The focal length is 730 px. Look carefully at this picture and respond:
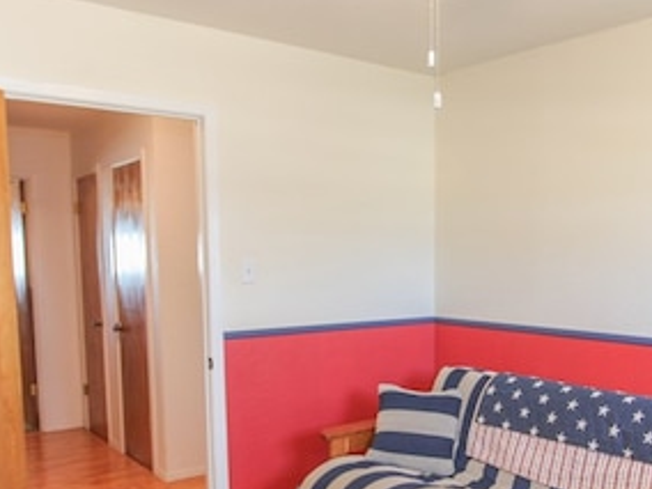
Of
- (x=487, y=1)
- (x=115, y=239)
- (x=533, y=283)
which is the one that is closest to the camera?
(x=487, y=1)

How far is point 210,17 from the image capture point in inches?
124

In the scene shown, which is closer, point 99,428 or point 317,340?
point 317,340

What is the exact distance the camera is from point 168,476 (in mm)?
4331

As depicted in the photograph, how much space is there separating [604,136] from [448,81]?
1.08 metres

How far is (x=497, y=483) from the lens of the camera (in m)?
2.80

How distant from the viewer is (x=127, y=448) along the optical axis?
4.96m

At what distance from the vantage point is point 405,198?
3855mm

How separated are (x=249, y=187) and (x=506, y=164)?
4.00ft

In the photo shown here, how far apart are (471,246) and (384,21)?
1.22m

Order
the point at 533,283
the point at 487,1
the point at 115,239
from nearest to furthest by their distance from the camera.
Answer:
the point at 487,1
the point at 533,283
the point at 115,239

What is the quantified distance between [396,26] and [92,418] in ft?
12.9

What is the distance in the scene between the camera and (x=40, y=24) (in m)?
2.97

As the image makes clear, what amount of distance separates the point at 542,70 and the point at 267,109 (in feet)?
4.14

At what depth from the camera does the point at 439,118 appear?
3957mm

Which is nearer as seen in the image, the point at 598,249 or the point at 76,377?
the point at 598,249

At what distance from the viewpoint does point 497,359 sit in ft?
11.5

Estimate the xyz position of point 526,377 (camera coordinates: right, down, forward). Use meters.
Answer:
(0.89, 0.58, 3.06)

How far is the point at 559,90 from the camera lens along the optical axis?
324cm

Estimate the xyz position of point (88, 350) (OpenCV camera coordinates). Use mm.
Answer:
(-1705, 807, 5686)

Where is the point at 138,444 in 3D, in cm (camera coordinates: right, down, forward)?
(-116, 128, 476)

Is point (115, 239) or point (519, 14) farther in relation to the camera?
point (115, 239)

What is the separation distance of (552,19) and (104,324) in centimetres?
366
